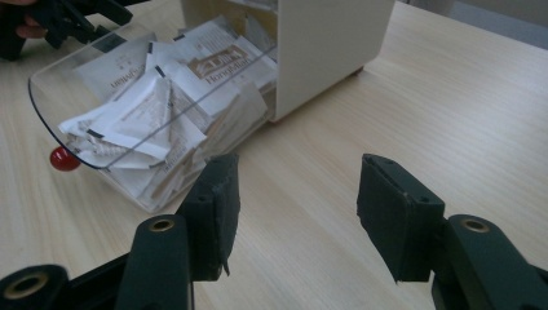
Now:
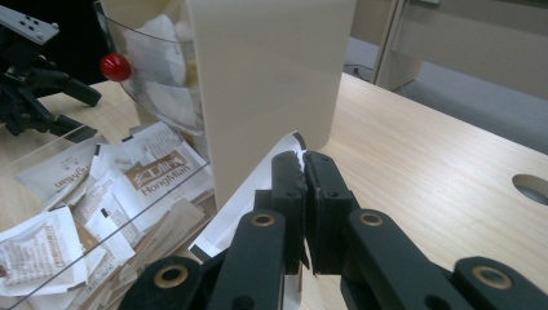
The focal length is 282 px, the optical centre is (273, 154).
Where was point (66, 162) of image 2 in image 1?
[120, 60]
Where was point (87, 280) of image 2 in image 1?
[166, 159]
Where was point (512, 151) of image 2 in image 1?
out of view
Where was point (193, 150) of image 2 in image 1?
[250, 44]
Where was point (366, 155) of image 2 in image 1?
[416, 72]
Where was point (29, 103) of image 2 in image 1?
[68, 10]
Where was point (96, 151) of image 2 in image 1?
[149, 49]
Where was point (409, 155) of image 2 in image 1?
[461, 72]
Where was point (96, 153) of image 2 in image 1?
[149, 51]
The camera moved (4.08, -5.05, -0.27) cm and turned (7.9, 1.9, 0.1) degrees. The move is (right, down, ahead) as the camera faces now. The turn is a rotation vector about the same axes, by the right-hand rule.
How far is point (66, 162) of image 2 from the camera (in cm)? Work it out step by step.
In image 1: (120, 60)
Lens distortion: small
Without the rotation = (120, 60) rotated by (-7.9, -1.9, -0.1) degrees = (113, 101)
Parallax in y = 101 − 162 = -61 px
Pixels from centre = 101 − 154 = -53 px
Depth = (focal length × move down − pixels from centre × move ahead) ÷ parallax = (282 × (-5.05) − (-53) × (-0.27)) ÷ (-61) = (-1424.1 − 14.31) ÷ (-61) = -1438.41 ÷ (-61) = 23.6 cm
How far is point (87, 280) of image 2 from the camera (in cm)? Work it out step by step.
In image 1: (166, 159)
Lens distortion: small
Without the rotation = (166, 159) rotated by (-7.9, -1.9, -0.1) degrees = (154, 199)
Parallax in y = 199 − 280 = -81 px
Pixels from centre = 199 − 154 = 45 px
Depth = (focal length × move down − pixels from centre × move ahead) ÷ parallax = (282 × (-5.05) − 45 × (-0.27)) ÷ (-81) = (-1424.1 − (-12.15)) ÷ (-81) = -1411.95 ÷ (-81) = 17.4 cm
